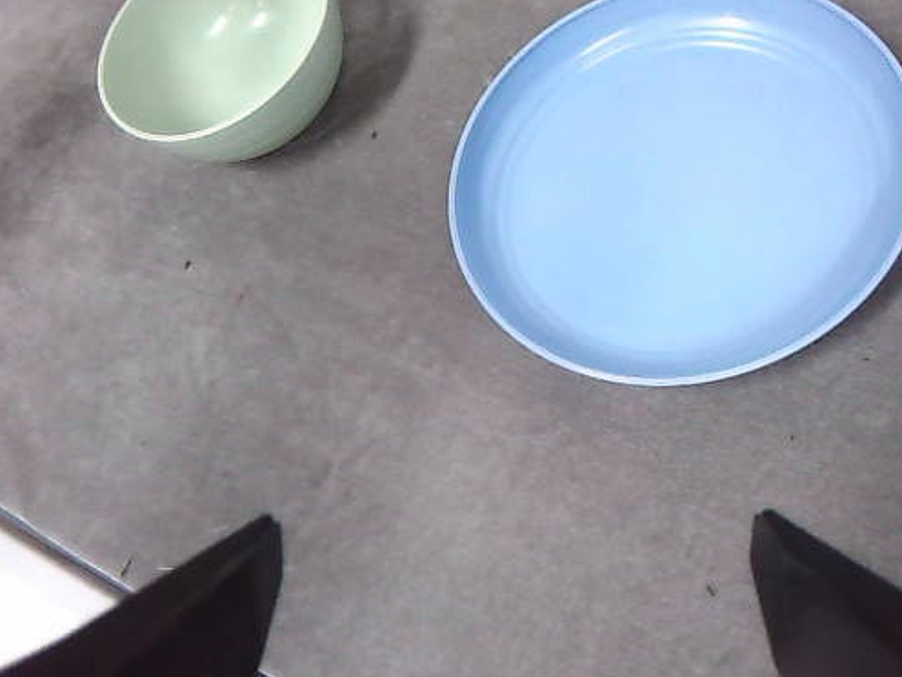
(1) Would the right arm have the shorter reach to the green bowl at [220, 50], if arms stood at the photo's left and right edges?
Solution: no
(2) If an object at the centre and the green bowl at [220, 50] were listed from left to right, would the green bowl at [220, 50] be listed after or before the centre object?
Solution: before
